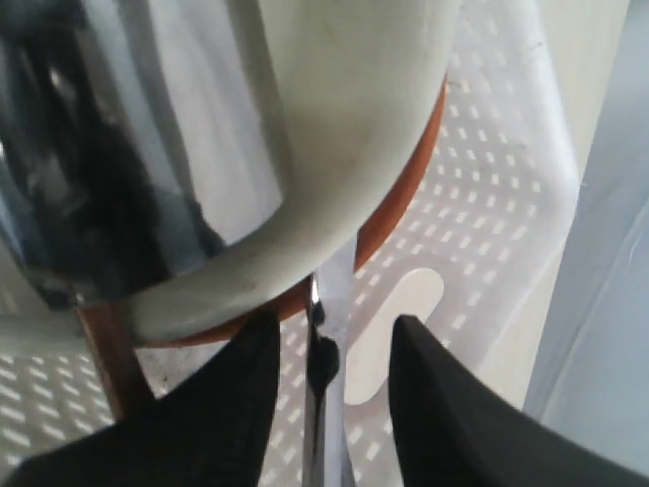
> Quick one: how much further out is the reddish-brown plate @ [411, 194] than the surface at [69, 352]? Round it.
3 inches
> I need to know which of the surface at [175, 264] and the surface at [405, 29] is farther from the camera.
the surface at [405, 29]
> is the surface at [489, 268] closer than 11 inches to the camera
yes
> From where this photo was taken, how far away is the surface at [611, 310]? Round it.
24 inches
